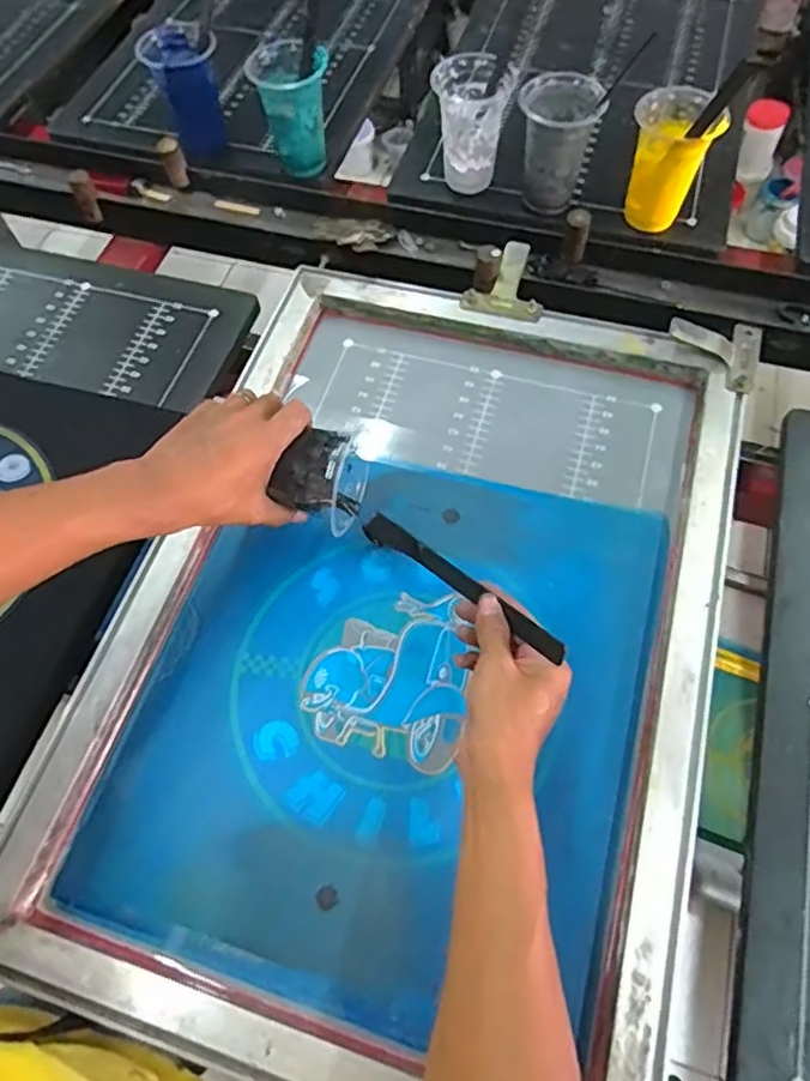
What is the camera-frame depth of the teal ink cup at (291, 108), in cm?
79.9
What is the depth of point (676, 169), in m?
0.673
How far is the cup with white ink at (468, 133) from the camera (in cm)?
76.5
